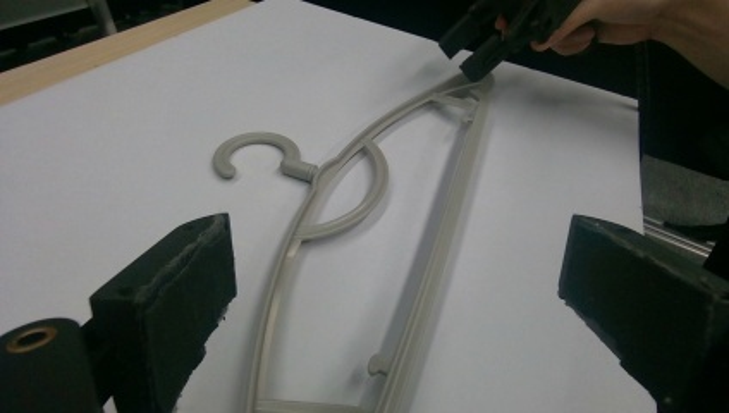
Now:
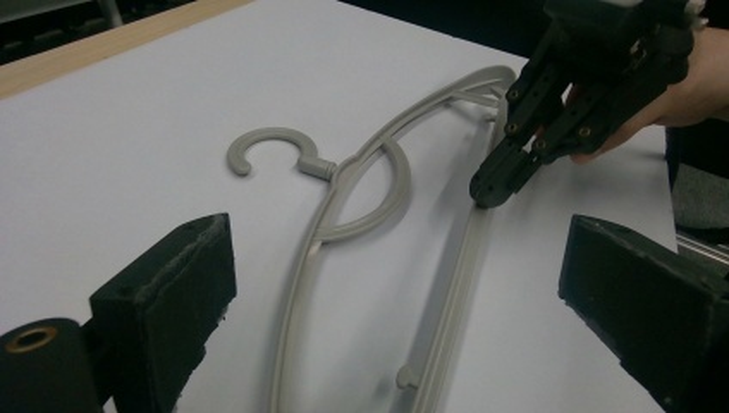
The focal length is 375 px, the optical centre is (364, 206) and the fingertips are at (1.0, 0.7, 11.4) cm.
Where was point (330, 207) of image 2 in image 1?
[311, 207]
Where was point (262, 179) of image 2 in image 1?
[246, 182]
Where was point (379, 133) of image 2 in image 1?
[360, 136]
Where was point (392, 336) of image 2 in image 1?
[367, 328]
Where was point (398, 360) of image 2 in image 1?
[372, 350]
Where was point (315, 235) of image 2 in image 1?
[295, 234]
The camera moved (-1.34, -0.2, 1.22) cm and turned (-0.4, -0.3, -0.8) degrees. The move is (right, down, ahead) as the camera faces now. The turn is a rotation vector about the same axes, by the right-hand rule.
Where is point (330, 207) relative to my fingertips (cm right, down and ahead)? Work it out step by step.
Match in image 1: (311, 207)
Lens distortion: small
Without the rotation = (311, 207) rotated by (0.4, 0.3, 0.8) degrees = (313, 204)
Disparity in x = 313 − 330 = -17 px
Pixels from centre = 313 − 364 = -51 px
Depth = (focal length × move right − pixels from centre × move ahead) ÷ disparity = (375 × (-1.34) − (-51) × 1.22) ÷ (-17) = (-502.5 − (-62.22)) ÷ (-17) = -440.28 ÷ (-17) = 25.9 cm
Right of the camera = (x − centre x) × depth ÷ focal length = (330 − 364) × 25.9 ÷ 375 = -2.3 cm
Down from the camera = (y − centre y) × depth ÷ focal length = (207 − 206) × 25.9 ÷ 375 = 0.1 cm
Offset = (right, down, depth) − fingertips = (-2.3, 0.1, 25.9) − (1.0, 0.7, 11.4) = (-3.3, -0.6, 14.5) cm
Between the fingers? no
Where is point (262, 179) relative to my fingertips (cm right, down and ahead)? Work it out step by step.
Match in image 1: (246, 182)
Lens distortion: small
Without the rotation = (246, 182) rotated by (0.4, 0.3, 0.8) degrees = (248, 178)
Disparity in x = 248 − 262 = -14 px
Pixels from centre = 248 − 364 = -116 px
Depth = (focal length × move right − pixels from centre × move ahead) ÷ disparity = (375 × (-1.34) − (-116) × 1.22) ÷ (-14) = (-502.5 − (-141.52)) ÷ (-14) = -360.98 ÷ (-14) = 25.8 cm
Right of the camera = (x − centre x) × depth ÷ focal length = (262 − 364) × 25.8 ÷ 375 = -7.0 cm
Down from the camera = (y − centre y) × depth ÷ focal length = (179 − 206) × 25.8 ÷ 375 = -1.9 cm
Offset = (right, down, depth) − fingertips = (-7.0, -1.9, 25.8) − (1.0, 0.7, 11.4) = (-8.0, -2.6, 14.4) cm
Between the fingers? no
